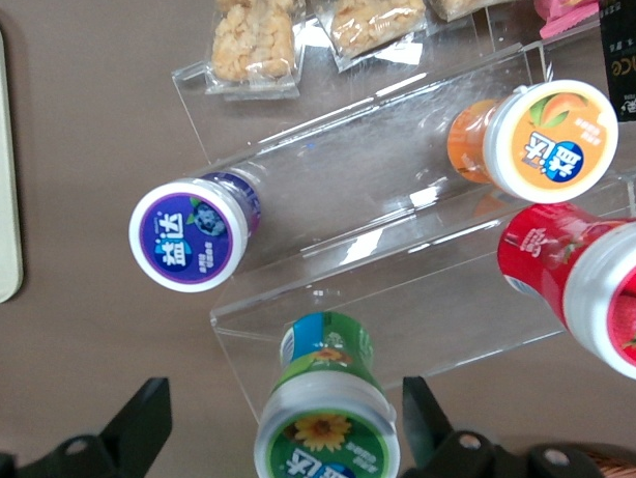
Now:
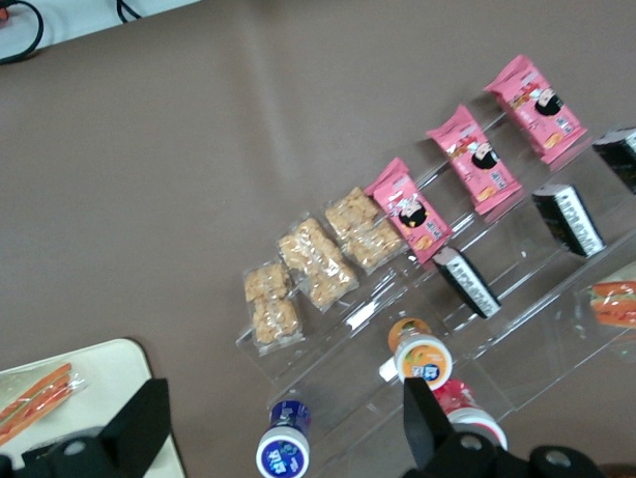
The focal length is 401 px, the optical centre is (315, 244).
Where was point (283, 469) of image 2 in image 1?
[181, 258]
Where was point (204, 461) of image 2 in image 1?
[60, 261]
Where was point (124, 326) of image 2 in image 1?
out of view
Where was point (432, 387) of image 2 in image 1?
[548, 196]
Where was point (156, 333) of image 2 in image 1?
[37, 16]
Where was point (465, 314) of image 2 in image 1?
hidden
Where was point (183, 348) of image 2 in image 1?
[79, 63]
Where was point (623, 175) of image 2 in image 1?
out of view
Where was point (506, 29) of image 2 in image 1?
out of view
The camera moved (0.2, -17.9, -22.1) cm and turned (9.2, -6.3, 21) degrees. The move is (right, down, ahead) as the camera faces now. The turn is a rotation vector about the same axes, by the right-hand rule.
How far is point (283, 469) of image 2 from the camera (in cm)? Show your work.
In image 1: (181, 258)
Lens distortion: small
With the camera's turn undone = (181, 258) rotated by (-9.2, 6.3, -21) degrees = (250, 360)
Parallax in y = 360 - 469 = -109 px
Pixels from centre = 360 - 244 = 116 px
Depth = (focal length · move down - pixels from centre · move ahead) / parallax = (401 · (-17.9) - 116 · (-22.1)) / (-109) = (-7177.9 - (-2563.6)) / (-109) = -4614.3 / (-109) = 42.3 cm
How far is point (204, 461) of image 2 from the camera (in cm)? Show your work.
In image 1: (60, 261)
Lens distortion: small
With the camera's turn undone = (60, 261) rotated by (-9.2, 6.3, -21) degrees = (143, 404)
Parallax in x = 143 - 204 = -61 px
Pixels from centre = 143 - 315 = -172 px
Depth = (focal length · move right - pixels from centre · move ahead) / parallax = (401 · 0.2 - (-172) · (-22.1)) / (-61) = (80.2 - 3801.2) / (-61) = -3721 / (-61) = 61.0 cm
